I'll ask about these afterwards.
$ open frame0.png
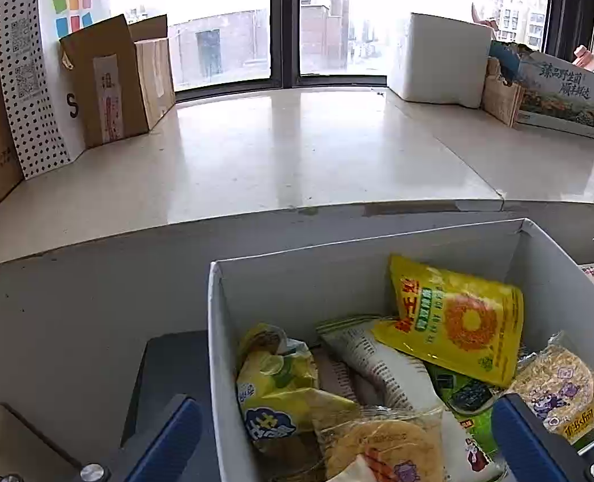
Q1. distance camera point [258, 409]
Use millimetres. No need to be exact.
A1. ~206 millimetres

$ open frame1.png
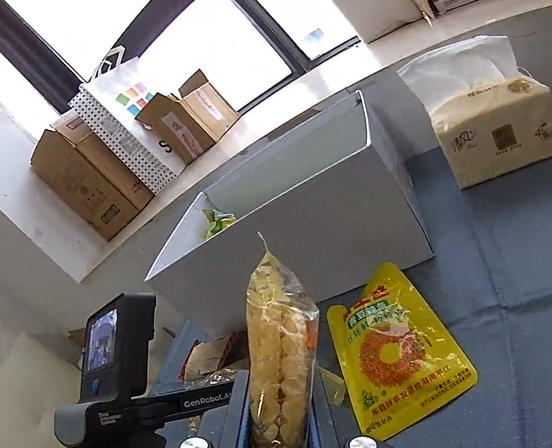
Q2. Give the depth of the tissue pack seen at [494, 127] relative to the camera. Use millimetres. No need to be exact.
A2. ~273 millimetres

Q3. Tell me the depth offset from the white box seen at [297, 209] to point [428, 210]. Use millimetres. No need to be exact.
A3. ~58 millimetres

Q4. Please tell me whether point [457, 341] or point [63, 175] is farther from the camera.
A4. point [63, 175]

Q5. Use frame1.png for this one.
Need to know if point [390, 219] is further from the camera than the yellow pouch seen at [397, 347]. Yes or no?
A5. yes

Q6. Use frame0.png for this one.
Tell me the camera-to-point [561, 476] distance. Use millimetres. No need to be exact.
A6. ~49 millimetres

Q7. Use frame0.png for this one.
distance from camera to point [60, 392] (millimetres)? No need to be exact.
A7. ~399 millimetres

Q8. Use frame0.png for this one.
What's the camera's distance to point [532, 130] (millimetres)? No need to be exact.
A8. ~521 millimetres

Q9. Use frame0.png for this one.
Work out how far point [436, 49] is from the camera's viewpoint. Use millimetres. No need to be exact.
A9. ~539 millimetres

